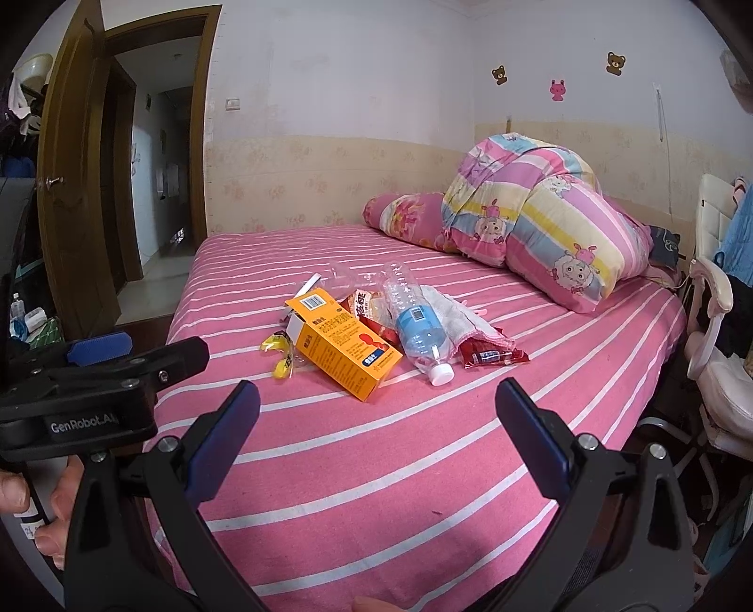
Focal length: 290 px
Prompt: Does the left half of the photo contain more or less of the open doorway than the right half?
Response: more

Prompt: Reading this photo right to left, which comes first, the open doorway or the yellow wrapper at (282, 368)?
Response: the yellow wrapper

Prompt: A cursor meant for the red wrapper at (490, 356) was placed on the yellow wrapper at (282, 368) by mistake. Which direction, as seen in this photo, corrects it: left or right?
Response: right

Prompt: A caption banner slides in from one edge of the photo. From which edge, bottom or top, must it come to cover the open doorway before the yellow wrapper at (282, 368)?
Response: top

